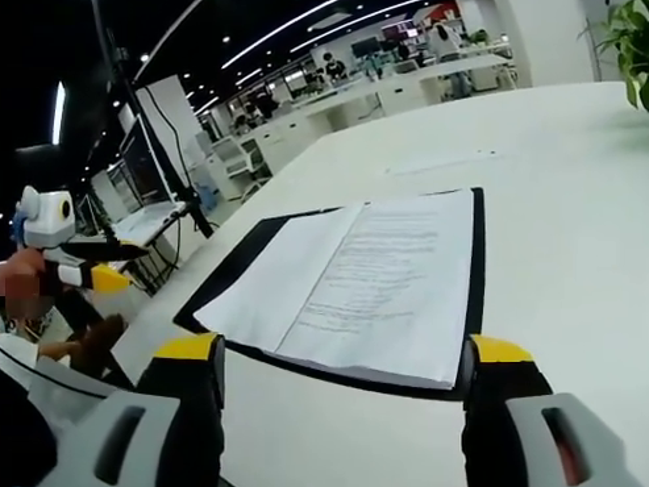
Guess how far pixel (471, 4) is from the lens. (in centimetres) The camera is 418.8 cm from pixel (471, 4).
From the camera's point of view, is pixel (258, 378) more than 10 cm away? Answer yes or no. Yes.
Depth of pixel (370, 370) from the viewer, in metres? About 0.218 m from the camera.
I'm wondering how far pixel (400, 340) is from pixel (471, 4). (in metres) They're about 7.934 m apart.
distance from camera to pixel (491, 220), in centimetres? Looks like 31.4 cm.
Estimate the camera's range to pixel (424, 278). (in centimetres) I'd say 27.9 cm.
